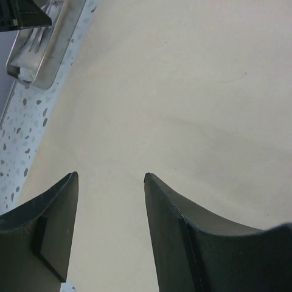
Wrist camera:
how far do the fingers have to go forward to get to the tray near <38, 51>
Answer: 397 mm
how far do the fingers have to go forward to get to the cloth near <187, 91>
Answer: 175 mm
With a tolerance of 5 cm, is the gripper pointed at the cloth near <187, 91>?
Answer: no
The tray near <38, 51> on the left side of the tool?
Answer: yes
